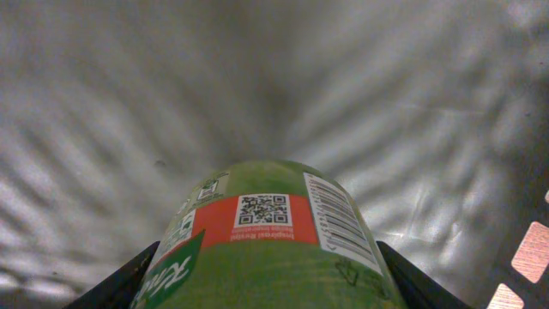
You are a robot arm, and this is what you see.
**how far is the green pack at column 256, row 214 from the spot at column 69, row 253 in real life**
roughly 16.2 centimeters

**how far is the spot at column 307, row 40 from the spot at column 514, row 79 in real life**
roughly 9.4 centimeters

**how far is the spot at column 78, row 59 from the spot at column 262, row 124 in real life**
roughly 9.4 centimeters

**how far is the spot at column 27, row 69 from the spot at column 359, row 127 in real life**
roughly 16.6 centimeters

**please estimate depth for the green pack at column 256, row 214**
roughly 6.7 centimeters

